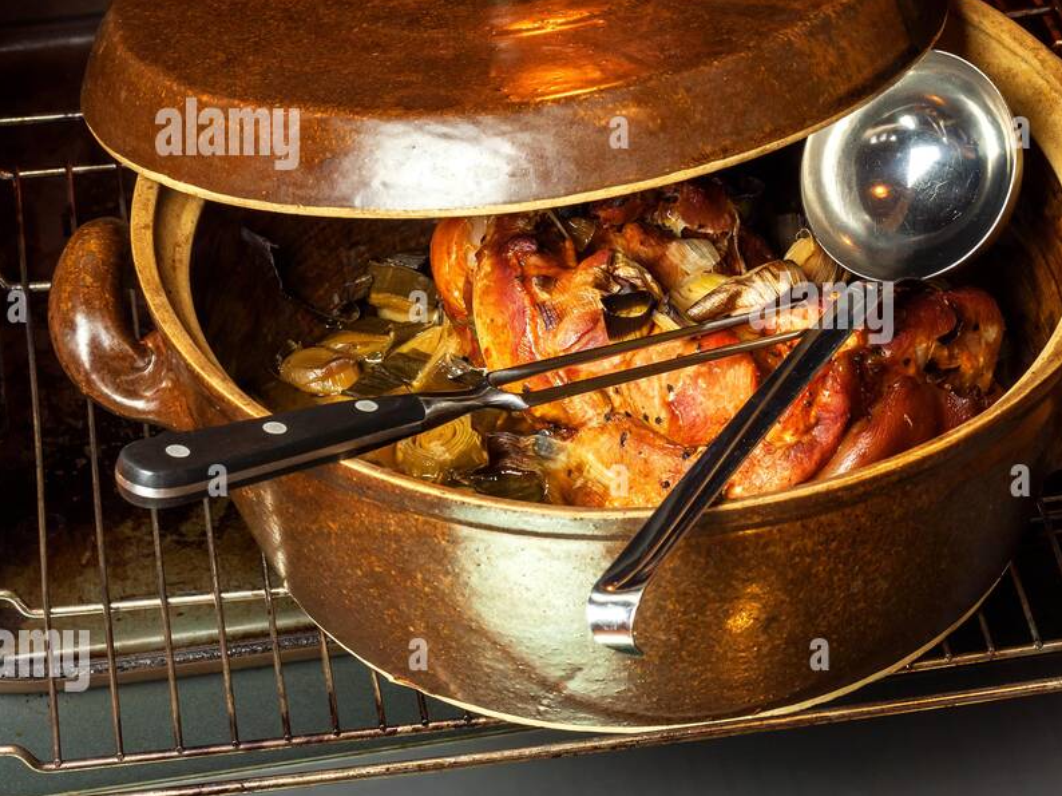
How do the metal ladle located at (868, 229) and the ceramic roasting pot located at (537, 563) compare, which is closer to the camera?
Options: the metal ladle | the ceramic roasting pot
the ceramic roasting pot
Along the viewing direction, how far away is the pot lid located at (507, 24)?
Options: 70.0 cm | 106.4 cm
106.4 cm
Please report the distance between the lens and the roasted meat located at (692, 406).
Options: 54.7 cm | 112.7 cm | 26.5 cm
112.7 cm
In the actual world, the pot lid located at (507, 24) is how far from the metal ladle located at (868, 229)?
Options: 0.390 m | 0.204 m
0.204 m
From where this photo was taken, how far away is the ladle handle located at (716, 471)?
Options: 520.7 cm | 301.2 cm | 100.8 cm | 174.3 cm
100.8 cm
